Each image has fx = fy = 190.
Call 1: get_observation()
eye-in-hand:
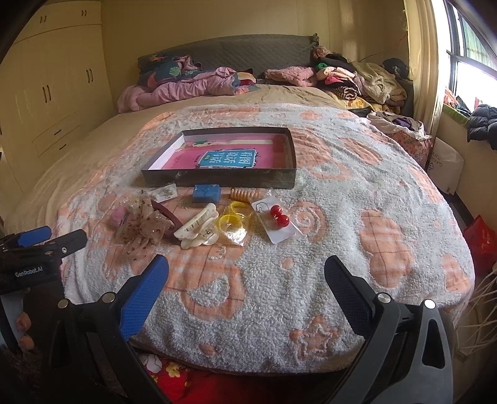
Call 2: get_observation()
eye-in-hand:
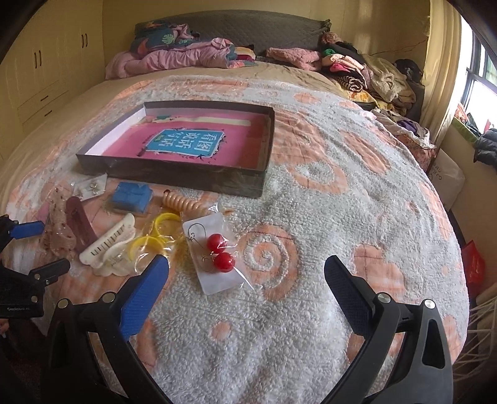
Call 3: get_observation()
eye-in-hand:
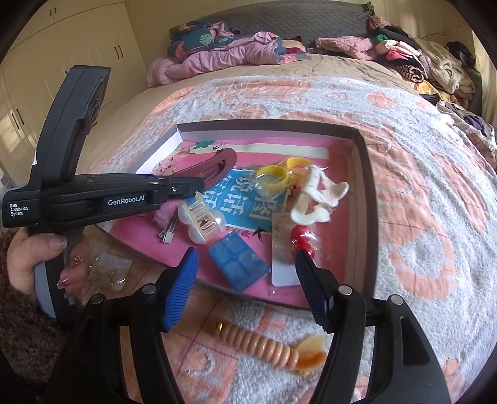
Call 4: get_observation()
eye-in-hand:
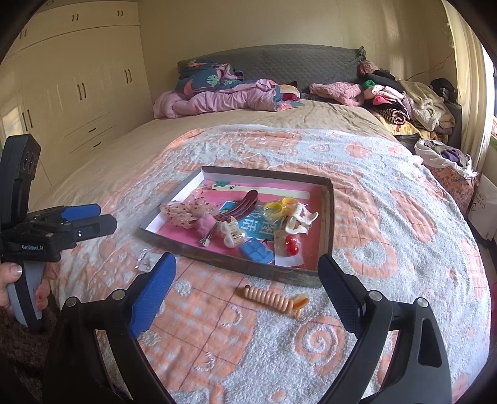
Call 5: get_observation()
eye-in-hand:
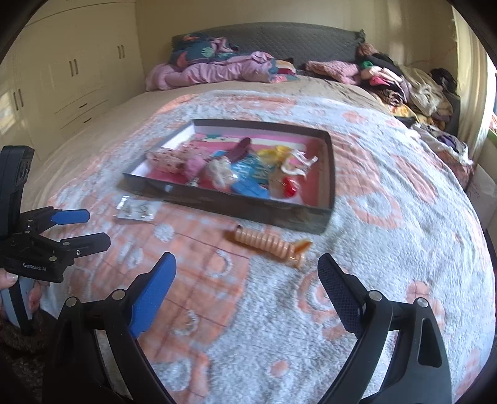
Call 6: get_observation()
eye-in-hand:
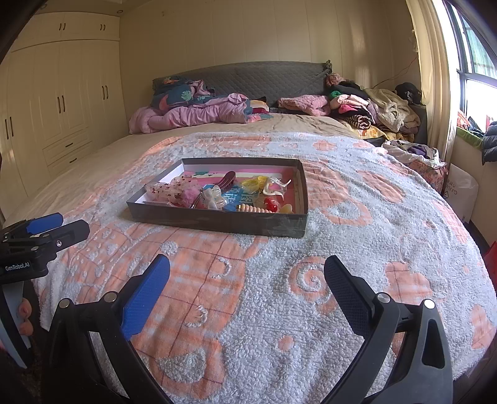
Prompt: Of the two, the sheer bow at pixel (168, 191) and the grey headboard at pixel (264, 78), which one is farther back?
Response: the grey headboard

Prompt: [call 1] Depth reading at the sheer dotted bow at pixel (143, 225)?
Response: approx. 235 mm

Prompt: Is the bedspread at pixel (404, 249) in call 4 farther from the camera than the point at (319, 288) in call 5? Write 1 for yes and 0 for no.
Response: 1

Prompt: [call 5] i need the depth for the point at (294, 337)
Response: approx. 129 mm

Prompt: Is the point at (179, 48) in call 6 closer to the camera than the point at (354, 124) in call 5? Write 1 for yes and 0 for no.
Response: 0

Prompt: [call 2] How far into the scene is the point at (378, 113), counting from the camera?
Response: approx. 1034 mm

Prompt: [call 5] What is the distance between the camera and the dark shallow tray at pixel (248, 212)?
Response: approx. 213 mm

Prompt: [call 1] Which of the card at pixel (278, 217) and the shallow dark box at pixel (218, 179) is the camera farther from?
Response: the shallow dark box

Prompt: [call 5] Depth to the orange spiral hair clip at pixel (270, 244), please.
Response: approx. 185 mm

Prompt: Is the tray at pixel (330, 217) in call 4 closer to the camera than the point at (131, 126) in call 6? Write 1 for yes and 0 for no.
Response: 1

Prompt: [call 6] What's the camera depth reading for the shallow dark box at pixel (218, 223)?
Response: approx. 267 mm

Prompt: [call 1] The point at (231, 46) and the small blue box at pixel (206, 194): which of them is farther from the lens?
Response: the point at (231, 46)

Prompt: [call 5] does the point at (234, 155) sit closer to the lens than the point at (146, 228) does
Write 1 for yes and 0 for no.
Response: 0

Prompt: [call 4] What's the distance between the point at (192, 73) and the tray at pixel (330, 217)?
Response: approx. 1739 mm

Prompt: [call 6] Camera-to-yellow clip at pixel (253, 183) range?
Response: approx. 361 mm

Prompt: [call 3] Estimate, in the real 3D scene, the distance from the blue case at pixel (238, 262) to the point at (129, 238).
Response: approx. 152 mm

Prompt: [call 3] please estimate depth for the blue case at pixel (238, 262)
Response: approx. 134 mm

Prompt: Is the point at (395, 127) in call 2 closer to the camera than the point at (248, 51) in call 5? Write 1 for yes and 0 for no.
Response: 1

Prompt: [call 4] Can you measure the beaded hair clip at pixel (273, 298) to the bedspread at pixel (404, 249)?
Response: approx. 236 mm

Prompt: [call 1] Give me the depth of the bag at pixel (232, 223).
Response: approx. 265 mm

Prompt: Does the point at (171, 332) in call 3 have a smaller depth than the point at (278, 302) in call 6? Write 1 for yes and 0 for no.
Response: 1

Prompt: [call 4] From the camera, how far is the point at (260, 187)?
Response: approx. 412 mm

